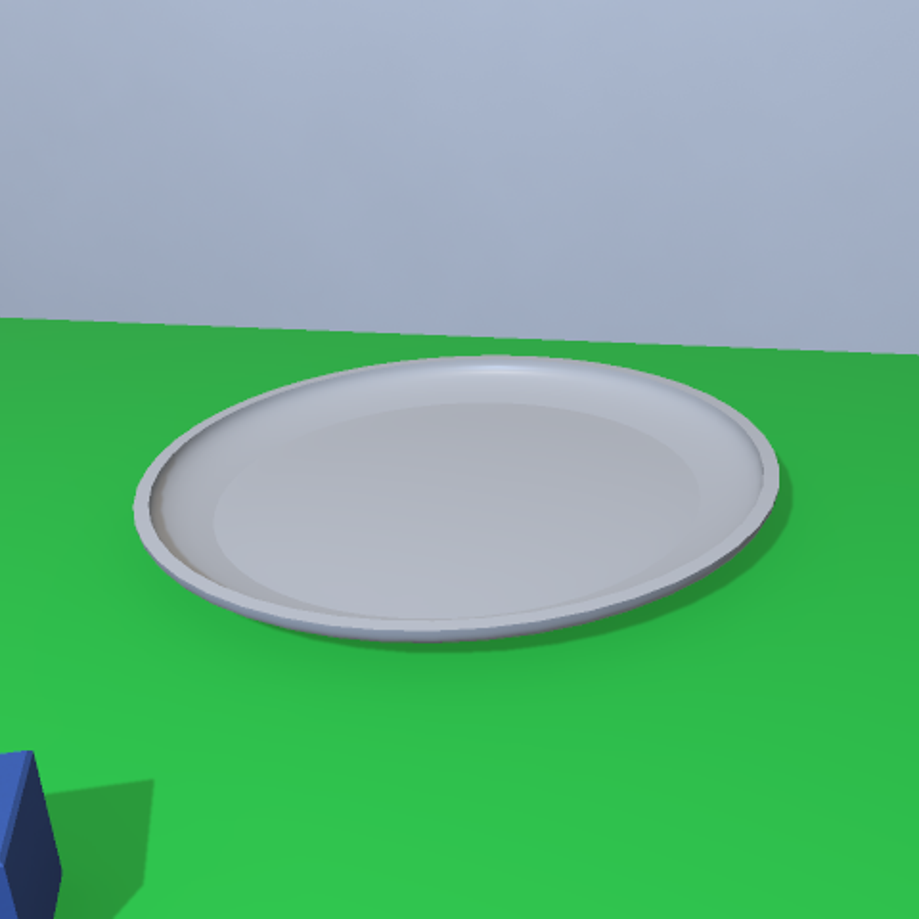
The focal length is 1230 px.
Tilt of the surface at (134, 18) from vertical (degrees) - 0°
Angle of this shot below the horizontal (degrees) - 24°
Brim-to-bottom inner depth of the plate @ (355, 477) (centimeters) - 0.9 centimeters
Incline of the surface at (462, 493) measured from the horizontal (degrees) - 0°
